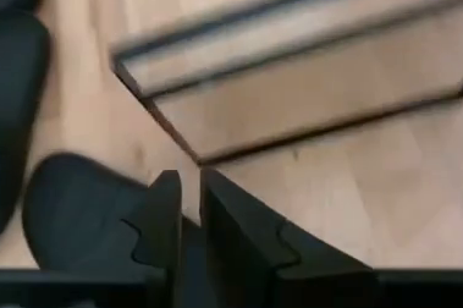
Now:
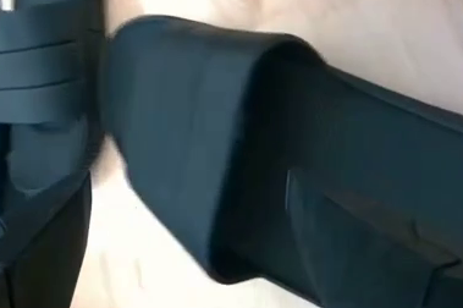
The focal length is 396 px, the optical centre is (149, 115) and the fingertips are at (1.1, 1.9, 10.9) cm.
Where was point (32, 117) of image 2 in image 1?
out of view
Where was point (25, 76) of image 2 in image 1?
out of view
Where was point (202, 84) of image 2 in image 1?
[111, 205]
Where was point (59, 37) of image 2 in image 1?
out of view
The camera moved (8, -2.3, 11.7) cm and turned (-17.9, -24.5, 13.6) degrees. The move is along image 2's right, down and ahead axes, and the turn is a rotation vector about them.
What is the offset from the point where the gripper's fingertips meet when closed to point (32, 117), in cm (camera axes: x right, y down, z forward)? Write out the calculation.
Match in image 1: out of view, so can't triangulate
Estimated depth ≈ 27.6 cm
Right of the camera = (x - centre x) × depth / focal length = (32 - 149) × 27.6 / 396 = -8.2 cm
Down from the camera = (y - centre y) × depth / focal length = (117 - 115) × 27.6 / 396 = 0.1 cm
Offset = (right, down, depth) - fingertips = (-8.2, 0.1, 27.6) - (1.1, 1.9, 10.9) = (-9.3, -1.8, 16.7) cm
Is that point where the fingertips would close? no
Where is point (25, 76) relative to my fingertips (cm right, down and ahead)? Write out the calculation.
Match in image 1: out of view, so can't triangulate
Estimated depth ≈ 26.9 cm
Right of the camera = (x - centre x) × depth / focal length = (25 - 149) × 26.9 / 396 = -8.4 cm
Down from the camera = (y - centre y) × depth / focal length = (76 - 115) × 26.9 / 396 = -2.6 cm
Offset = (right, down, depth) - fingertips = (-8.4, -2.6, 26.9) - (1.1, 1.9, 10.9) = (-9.5, -4.5, 16.0) cm
Is that point where the fingertips would close? no
